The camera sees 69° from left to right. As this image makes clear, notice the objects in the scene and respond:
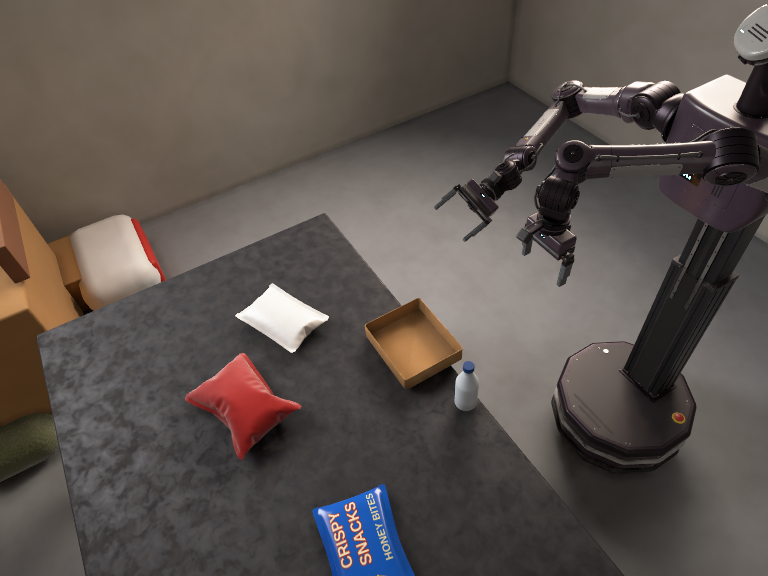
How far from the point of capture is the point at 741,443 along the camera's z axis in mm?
2330

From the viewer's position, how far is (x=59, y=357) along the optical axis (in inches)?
75.90

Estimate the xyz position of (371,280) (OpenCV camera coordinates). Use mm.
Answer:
(-46, -28, 2072)

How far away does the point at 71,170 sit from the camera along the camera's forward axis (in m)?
3.092

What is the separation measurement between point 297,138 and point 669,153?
296.4cm

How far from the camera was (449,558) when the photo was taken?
1420 millimetres

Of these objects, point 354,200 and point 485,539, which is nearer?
point 485,539

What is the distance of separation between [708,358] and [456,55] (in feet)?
8.534

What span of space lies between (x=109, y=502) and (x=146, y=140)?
88.92 inches

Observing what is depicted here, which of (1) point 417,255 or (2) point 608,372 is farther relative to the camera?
(1) point 417,255

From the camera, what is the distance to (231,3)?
2.974 meters

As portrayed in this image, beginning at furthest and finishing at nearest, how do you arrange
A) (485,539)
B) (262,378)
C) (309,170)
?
(309,170) > (262,378) > (485,539)

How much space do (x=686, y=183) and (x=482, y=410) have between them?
834 millimetres

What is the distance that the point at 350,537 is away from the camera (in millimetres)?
1429

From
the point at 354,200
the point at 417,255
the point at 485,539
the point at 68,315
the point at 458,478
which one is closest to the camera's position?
the point at 485,539

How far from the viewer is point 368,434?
5.450ft

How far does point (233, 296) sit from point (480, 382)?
1213 millimetres

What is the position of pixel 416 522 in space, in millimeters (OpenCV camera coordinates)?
(86, 623, 1484)

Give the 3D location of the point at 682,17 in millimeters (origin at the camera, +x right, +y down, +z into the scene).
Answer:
(1573, -1425, 2943)

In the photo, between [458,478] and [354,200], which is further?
[354,200]

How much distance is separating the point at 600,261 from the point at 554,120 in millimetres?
1619

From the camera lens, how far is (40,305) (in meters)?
2.295

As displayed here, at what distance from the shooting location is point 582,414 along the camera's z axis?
2.181 m
